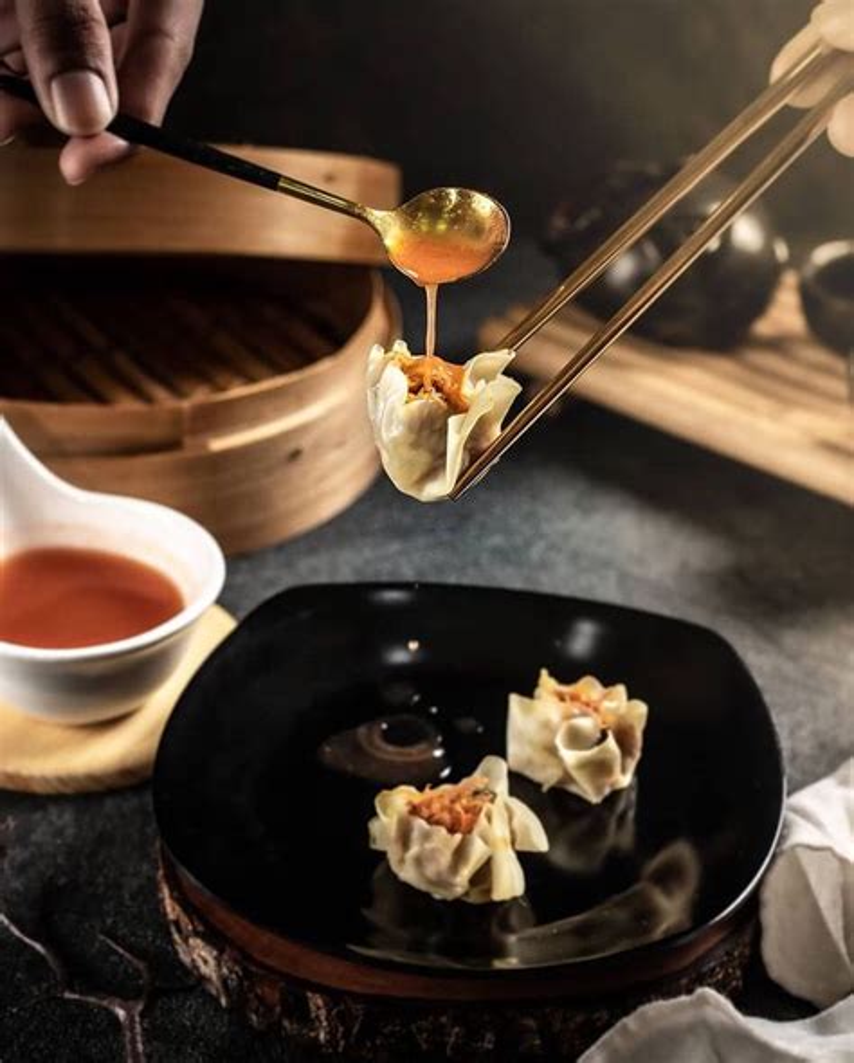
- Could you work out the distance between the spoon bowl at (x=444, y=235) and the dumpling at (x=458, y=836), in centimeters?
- ~17.1 cm
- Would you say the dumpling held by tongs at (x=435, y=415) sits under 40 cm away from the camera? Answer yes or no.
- no
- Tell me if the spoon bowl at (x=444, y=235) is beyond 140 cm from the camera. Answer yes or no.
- no
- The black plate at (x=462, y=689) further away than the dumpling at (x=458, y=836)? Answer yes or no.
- yes
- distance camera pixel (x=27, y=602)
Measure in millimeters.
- ~786 mm
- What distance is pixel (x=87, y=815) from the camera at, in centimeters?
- ~76.6 cm
